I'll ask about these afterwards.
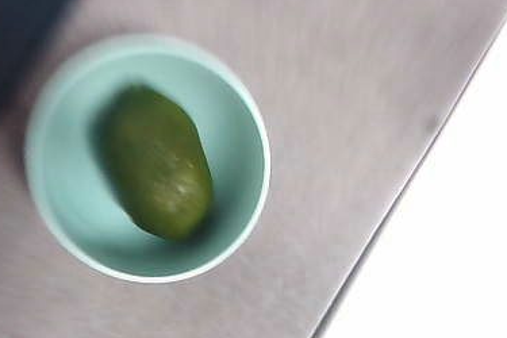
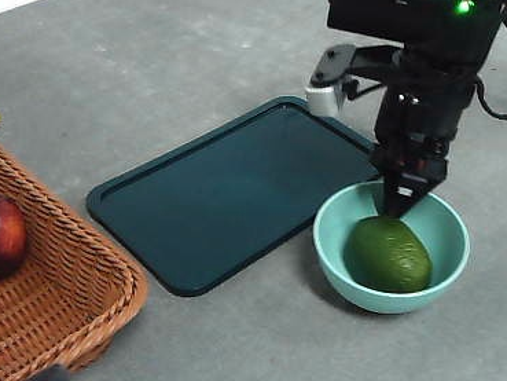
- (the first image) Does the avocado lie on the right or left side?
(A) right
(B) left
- (B) left
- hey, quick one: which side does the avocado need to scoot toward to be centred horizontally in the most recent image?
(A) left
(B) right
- (A) left
